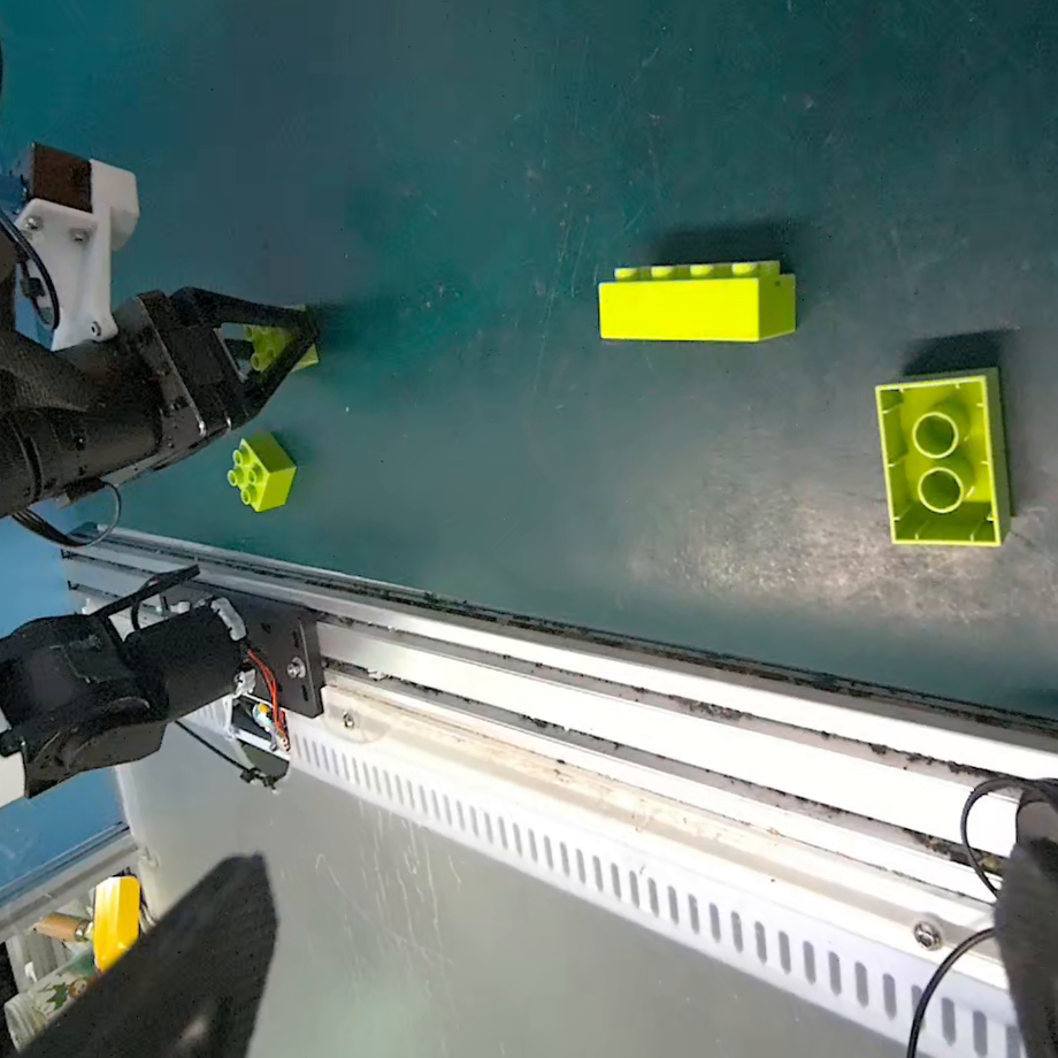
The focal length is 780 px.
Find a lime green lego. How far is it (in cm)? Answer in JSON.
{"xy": [942, 412], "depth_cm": 23.0}
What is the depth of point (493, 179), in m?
0.341
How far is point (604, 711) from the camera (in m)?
0.361
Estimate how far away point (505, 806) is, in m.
0.415
